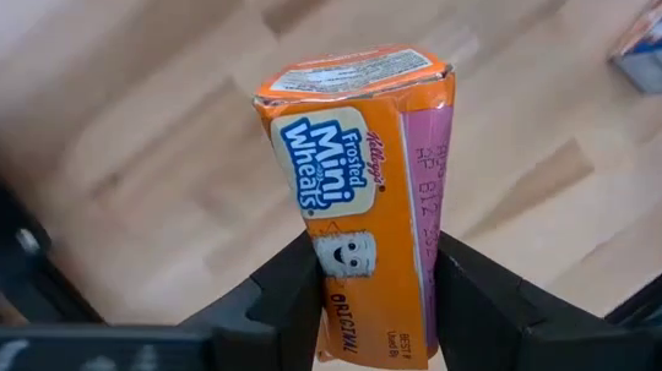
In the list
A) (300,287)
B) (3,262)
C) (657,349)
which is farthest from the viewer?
(3,262)

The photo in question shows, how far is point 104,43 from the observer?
26.6 cm

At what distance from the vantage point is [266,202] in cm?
28.7

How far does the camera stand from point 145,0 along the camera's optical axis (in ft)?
0.864

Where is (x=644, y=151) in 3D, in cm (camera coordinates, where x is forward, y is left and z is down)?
(29.3, -24.0, -2.6)

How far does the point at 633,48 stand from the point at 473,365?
0.940 feet

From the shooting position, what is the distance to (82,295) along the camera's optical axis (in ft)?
0.958

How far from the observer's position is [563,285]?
307mm

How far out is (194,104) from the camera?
27.5 cm

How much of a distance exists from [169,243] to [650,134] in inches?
14.48

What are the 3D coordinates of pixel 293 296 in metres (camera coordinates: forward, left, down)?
(0.068, 0.006, 0.019)

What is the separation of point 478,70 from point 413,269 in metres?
0.238

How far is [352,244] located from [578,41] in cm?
28.8

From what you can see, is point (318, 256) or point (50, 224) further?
point (50, 224)

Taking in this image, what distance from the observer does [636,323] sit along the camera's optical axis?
1.017 ft

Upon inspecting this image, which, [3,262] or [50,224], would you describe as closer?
[3,262]

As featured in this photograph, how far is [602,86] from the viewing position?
11.20 inches

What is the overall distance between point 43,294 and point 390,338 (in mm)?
274

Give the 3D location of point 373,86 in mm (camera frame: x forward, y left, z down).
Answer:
(74, -8, -19)

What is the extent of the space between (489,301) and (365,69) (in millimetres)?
53

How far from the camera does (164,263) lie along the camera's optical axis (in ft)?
0.955

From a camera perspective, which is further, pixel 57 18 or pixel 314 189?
pixel 57 18

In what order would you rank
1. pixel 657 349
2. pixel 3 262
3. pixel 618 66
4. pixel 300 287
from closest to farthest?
1. pixel 657 349
2. pixel 300 287
3. pixel 3 262
4. pixel 618 66
